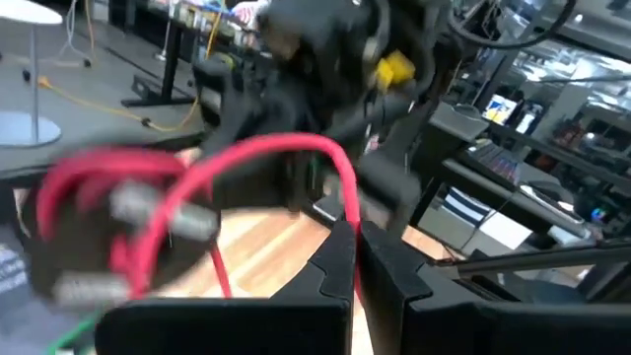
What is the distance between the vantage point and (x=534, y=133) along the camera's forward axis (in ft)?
9.905

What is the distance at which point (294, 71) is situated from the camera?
18.3 centimetres

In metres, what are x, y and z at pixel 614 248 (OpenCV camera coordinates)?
(0.389, 0.090, 0.415)

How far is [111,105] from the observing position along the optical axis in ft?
8.223

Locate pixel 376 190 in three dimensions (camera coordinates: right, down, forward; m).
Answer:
(0.029, 0.005, 0.162)

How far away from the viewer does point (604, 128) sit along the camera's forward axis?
2891 millimetres

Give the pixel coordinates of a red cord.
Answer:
(258, 148)

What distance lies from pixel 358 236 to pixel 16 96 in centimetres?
289.7

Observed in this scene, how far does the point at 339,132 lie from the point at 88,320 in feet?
0.873

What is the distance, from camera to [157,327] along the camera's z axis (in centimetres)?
3.5

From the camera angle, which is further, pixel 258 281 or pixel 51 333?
pixel 258 281

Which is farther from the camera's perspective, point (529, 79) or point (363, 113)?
point (529, 79)

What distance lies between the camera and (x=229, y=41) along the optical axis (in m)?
2.112

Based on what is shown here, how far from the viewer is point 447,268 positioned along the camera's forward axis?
1.688 feet

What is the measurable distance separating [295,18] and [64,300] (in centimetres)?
15.2

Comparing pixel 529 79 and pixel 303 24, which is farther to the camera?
pixel 529 79

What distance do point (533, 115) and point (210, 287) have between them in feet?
11.316

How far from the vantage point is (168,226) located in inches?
4.78
